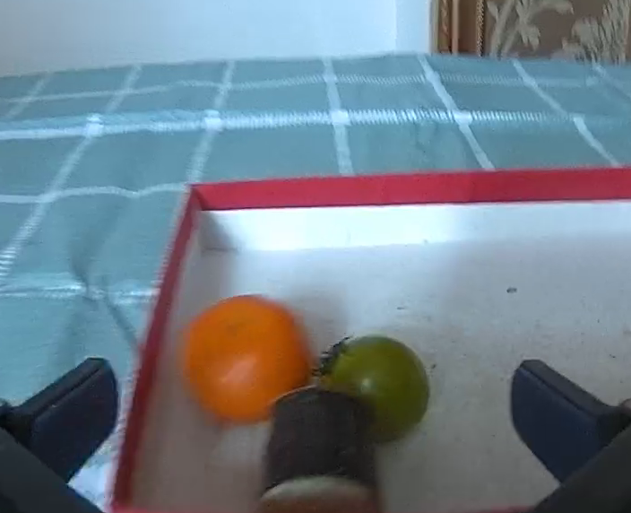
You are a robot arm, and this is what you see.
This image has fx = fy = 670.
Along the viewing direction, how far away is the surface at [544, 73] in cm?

58.4

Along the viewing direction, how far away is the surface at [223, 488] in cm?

19.7

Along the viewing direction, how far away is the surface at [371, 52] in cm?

89.9

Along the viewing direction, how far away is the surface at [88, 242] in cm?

32.8

